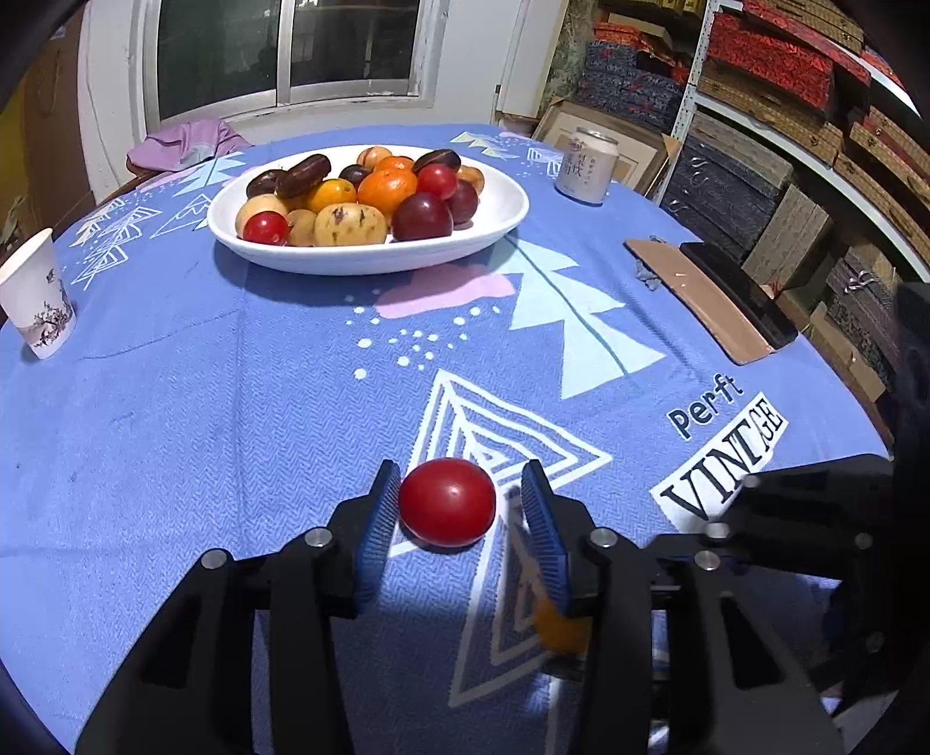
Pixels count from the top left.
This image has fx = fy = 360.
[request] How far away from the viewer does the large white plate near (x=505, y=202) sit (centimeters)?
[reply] ~27.5 cm.
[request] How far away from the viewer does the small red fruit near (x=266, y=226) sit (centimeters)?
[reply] ~17.8 cm.
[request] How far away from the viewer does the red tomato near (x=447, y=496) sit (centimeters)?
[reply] ~10.9 cm.
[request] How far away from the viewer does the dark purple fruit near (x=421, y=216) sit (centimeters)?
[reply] ~19.9 cm.
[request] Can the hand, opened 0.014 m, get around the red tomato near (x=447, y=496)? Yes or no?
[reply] No.
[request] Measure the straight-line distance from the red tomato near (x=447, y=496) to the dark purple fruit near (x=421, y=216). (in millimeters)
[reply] ~165 mm.
